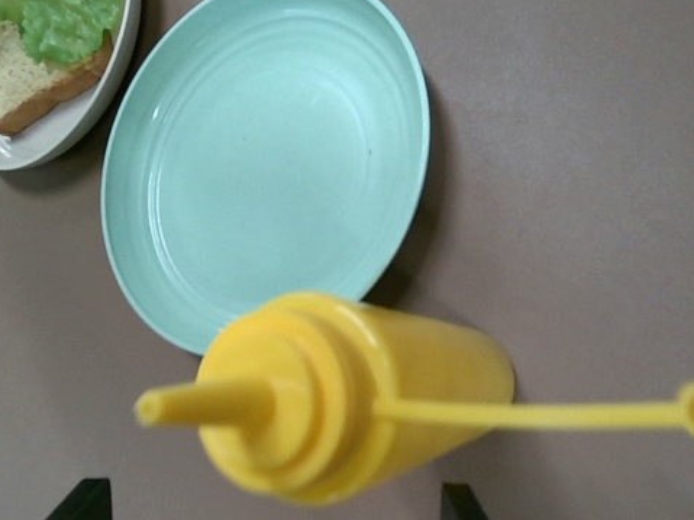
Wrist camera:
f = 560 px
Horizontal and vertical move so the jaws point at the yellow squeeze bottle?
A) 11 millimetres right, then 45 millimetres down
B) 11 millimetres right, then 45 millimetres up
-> B)
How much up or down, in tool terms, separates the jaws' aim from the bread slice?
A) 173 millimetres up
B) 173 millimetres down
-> A)
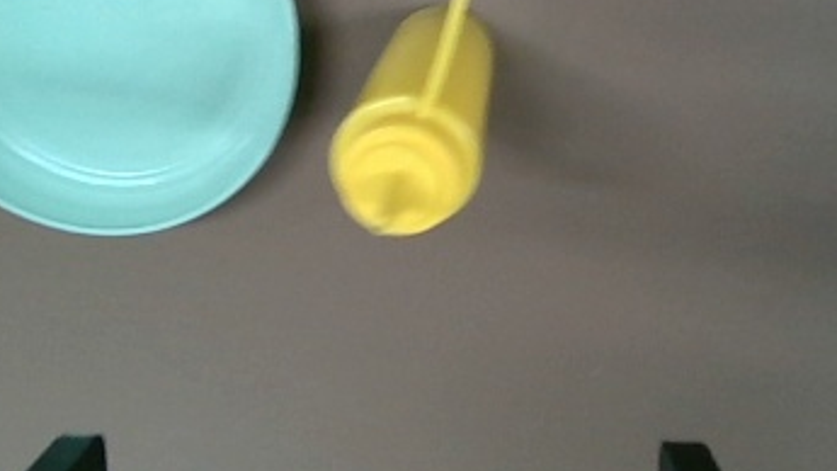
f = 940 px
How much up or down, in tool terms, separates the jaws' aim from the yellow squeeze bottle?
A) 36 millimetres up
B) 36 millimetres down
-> A)
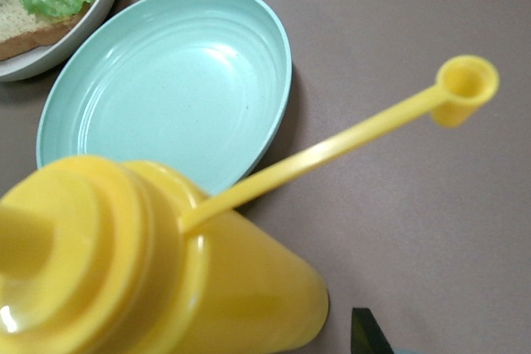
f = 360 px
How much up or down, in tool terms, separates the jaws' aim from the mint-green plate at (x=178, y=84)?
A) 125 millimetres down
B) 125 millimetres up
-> B)
